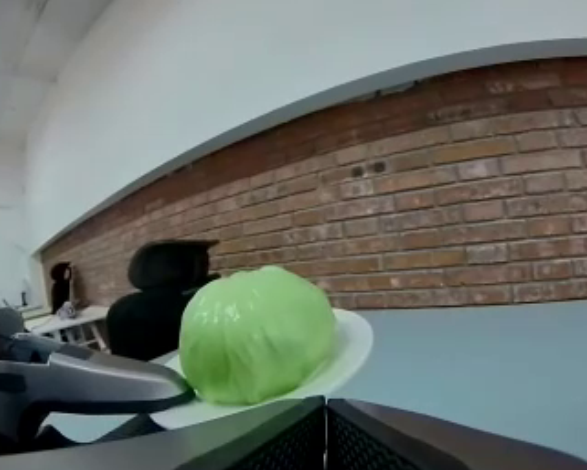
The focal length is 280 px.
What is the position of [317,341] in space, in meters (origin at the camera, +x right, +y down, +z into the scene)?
(0.011, 0.050, 0.123)

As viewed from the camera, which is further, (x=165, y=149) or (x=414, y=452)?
(x=165, y=149)

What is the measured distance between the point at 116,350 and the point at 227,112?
819 mm

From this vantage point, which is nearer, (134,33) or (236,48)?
(236,48)

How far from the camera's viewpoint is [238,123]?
2.993 ft

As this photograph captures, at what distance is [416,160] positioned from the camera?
737 millimetres

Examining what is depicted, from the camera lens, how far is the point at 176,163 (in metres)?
1.172

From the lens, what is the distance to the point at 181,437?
6.7 centimetres

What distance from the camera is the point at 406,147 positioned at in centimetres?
74.9

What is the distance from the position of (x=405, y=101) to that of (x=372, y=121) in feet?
0.380

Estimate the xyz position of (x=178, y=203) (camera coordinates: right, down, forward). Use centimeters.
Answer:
(-55.3, -15.3, 129.9)

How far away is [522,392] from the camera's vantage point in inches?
10.51

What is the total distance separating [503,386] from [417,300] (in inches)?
17.63

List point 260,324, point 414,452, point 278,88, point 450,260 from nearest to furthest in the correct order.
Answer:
point 414,452 < point 260,324 < point 450,260 < point 278,88

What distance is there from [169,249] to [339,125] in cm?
64.3

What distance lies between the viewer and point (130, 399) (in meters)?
0.113

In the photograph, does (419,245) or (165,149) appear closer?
(419,245)

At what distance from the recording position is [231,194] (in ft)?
3.650

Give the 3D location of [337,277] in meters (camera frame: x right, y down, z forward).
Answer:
(0.141, 0.136, 0.875)

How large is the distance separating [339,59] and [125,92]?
4.107 feet

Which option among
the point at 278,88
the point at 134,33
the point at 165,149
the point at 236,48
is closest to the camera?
the point at 278,88

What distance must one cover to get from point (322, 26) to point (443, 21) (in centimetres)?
34.9

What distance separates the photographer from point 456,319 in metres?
0.595
